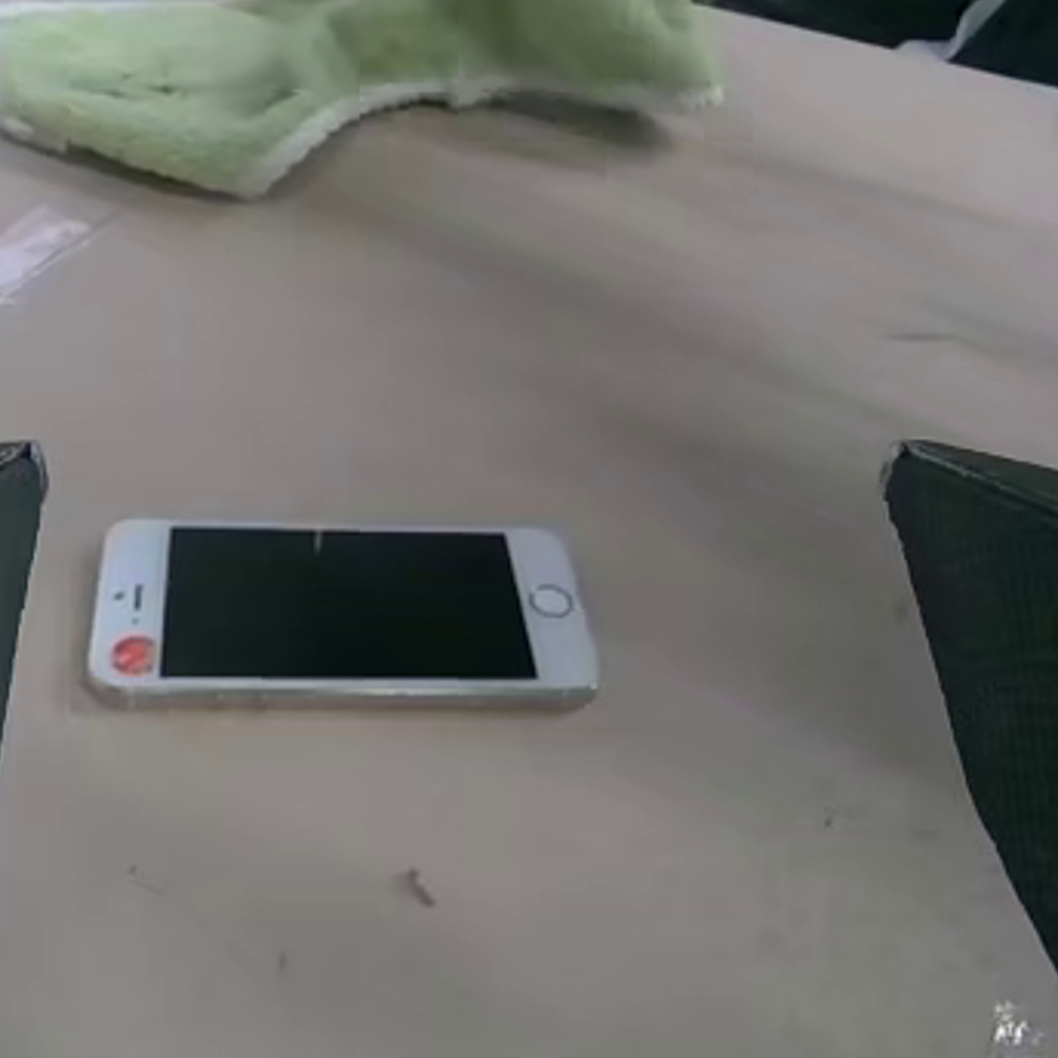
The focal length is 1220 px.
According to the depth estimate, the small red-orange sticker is 272 mm from the camera.
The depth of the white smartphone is 282 mm.
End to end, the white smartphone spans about 115 mm.
